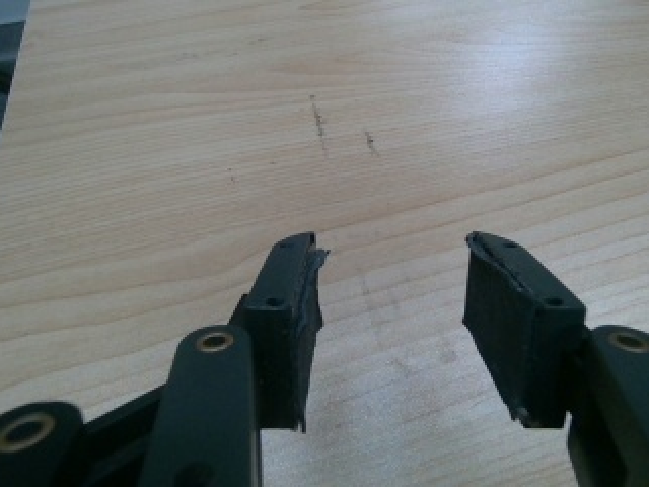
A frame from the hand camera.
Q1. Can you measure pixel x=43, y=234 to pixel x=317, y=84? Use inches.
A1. approx. 5.6 in

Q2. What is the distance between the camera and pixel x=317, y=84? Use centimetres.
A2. approx. 22.5 cm

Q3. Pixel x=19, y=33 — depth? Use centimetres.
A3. approx. 122.1 cm

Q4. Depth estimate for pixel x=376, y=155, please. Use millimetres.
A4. approx. 196 mm

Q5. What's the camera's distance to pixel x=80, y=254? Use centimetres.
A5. approx. 17.9 cm

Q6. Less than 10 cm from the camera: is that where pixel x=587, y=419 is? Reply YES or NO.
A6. YES

